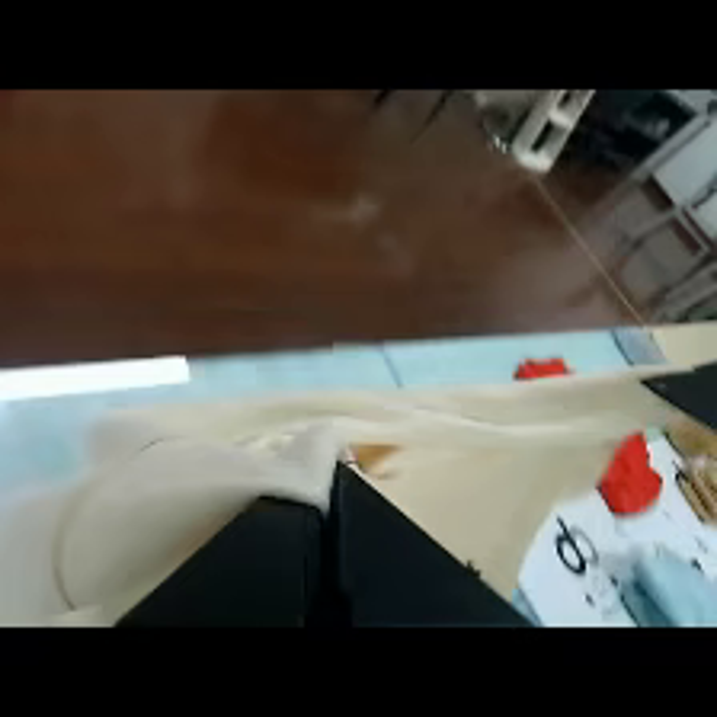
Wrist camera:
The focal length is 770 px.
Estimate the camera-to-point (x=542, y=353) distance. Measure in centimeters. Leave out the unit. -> 143.3
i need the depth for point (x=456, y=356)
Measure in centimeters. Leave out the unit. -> 122.6
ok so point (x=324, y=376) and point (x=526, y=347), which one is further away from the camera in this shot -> point (x=526, y=347)
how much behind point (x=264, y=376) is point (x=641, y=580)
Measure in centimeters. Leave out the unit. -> 20.6
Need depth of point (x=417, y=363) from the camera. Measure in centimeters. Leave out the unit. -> 114.0
